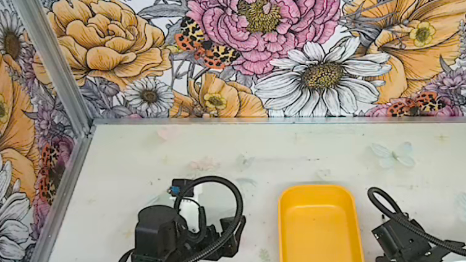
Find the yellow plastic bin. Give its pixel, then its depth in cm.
(321, 248), 99.6 cm
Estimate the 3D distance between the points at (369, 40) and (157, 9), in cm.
48.4
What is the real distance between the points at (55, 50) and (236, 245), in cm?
65.6
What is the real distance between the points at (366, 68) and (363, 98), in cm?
9.8
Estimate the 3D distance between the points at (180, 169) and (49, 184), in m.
0.307
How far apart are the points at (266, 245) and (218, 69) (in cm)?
45.4
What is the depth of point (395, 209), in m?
0.858
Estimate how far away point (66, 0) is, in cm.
101.0
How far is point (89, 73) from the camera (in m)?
1.159
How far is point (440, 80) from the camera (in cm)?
118.7
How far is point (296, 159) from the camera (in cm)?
116.0
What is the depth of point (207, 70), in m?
1.158
